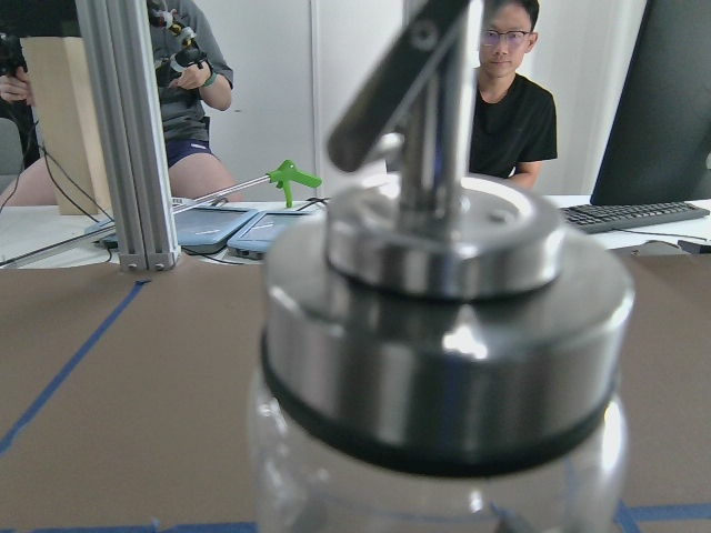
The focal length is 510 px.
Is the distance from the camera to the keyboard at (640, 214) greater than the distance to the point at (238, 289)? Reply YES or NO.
YES

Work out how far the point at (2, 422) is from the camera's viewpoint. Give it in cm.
37.8 cm

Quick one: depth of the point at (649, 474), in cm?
32.5 cm

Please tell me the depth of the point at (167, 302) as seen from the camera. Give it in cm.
55.9 cm

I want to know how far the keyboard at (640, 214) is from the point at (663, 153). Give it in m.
0.419 m

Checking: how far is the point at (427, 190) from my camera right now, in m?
0.220 m

